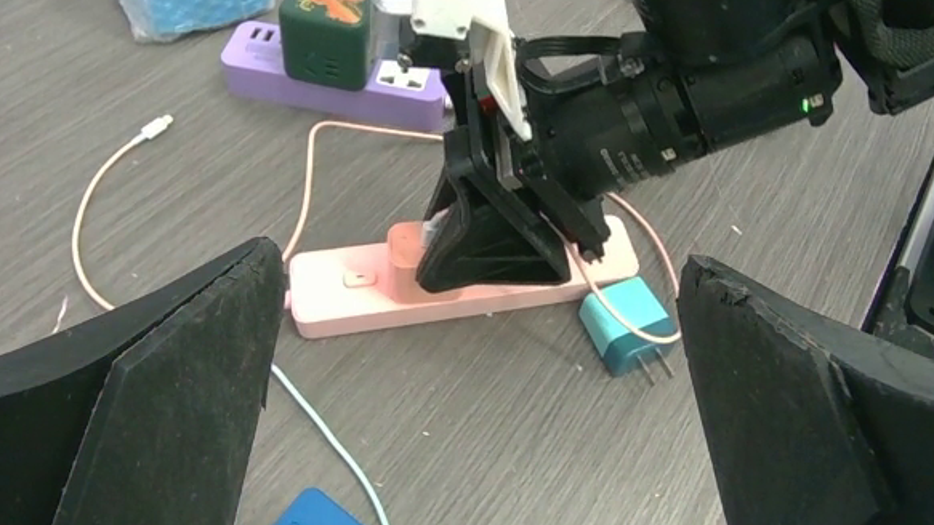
Q1. Suppose a hand passes sideways just in front of the lens, blocking the teal charger at (615, 333) earlier than the pink power strip at (348, 279). From which side, right or left, did it enter?
A1. right

Q2. Dragging a cursor across the photo from the right edge to the left edge, which would it pass first, the teal charger at (615, 333) or the pink power strip at (348, 279)?
A2. the teal charger

